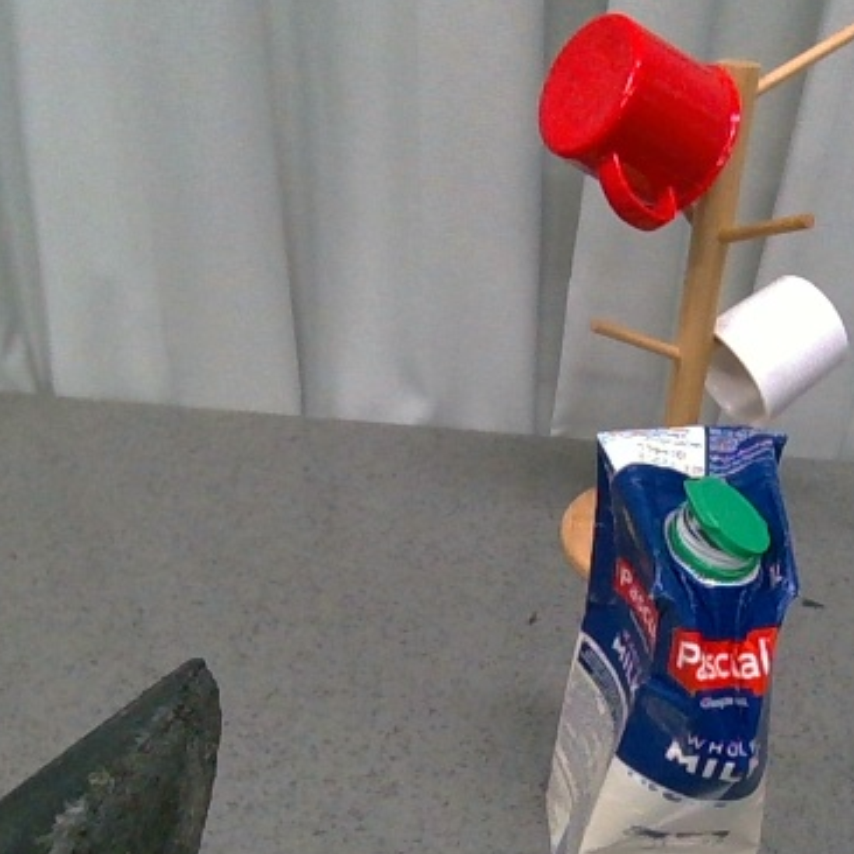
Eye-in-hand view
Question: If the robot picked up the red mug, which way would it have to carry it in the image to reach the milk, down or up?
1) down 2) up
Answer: 1) down

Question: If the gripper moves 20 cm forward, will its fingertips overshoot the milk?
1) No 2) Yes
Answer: 2) Yes

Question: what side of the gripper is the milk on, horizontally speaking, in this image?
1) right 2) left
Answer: 1) right

